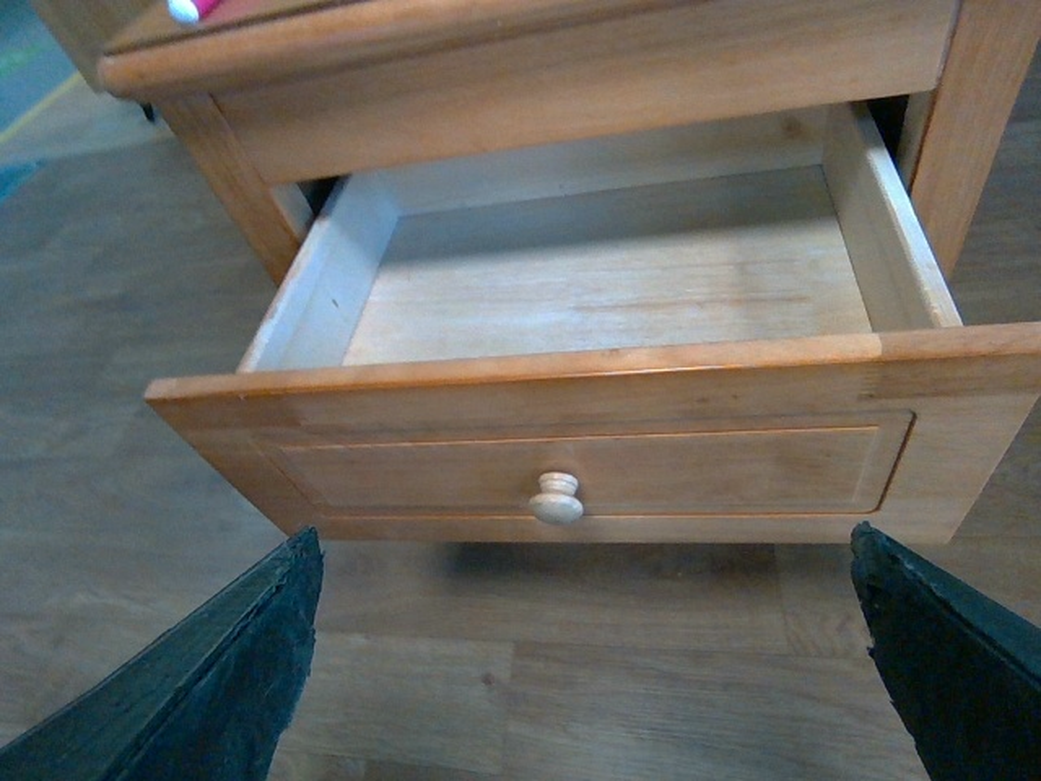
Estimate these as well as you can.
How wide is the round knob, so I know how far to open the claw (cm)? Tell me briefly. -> Just about 2 cm.
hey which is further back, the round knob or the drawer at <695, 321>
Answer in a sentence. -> The drawer is the more distant one.
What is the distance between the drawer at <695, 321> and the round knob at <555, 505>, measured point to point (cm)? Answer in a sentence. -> It's about 17 cm.
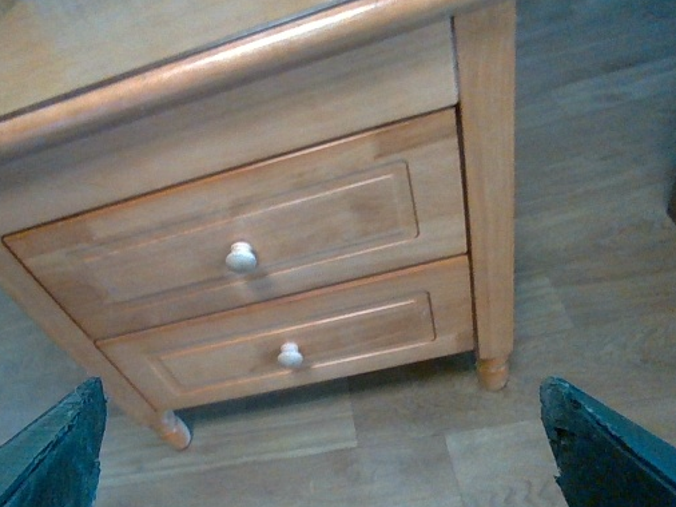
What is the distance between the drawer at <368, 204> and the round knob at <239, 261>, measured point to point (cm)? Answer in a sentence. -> It's about 11 cm.
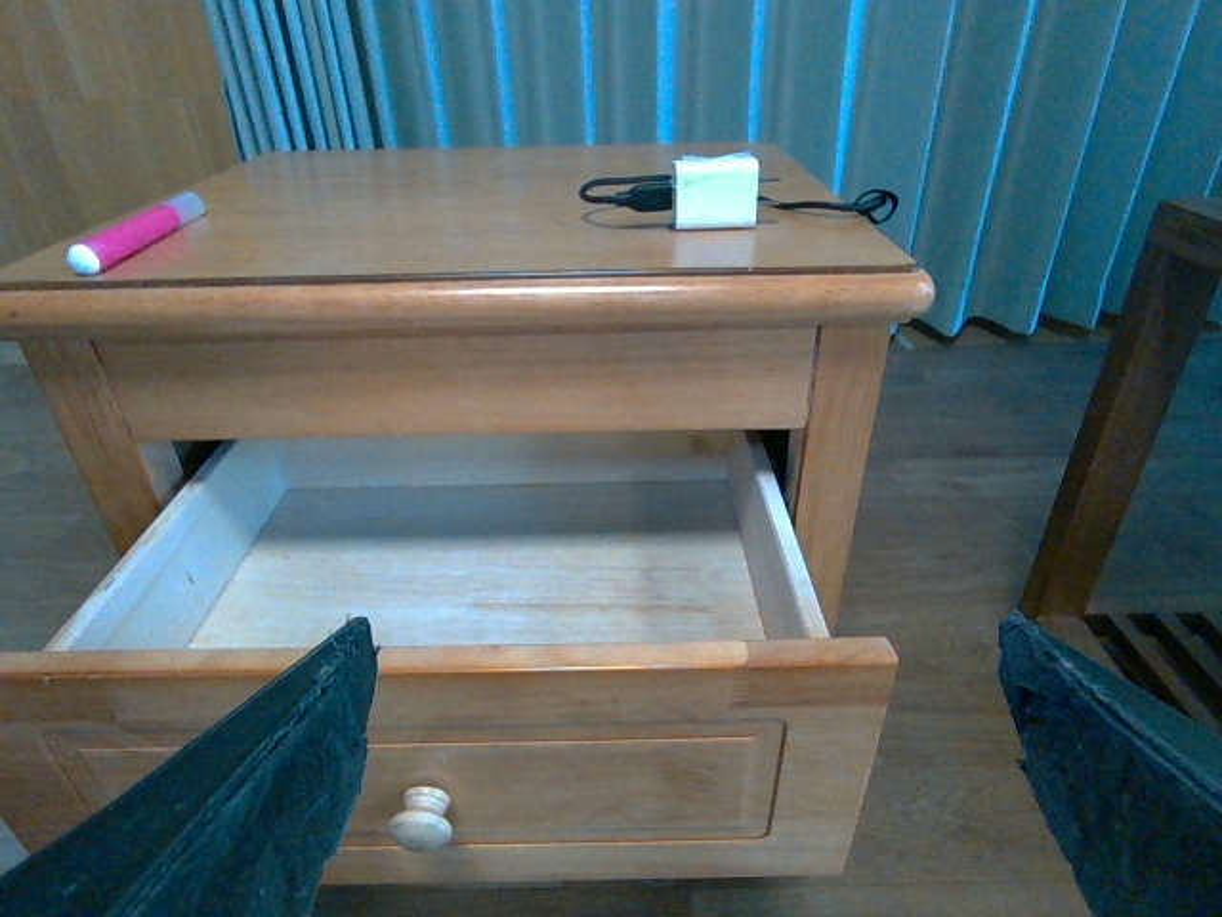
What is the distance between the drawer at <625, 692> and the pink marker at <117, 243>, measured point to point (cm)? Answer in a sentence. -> It's about 35 cm.
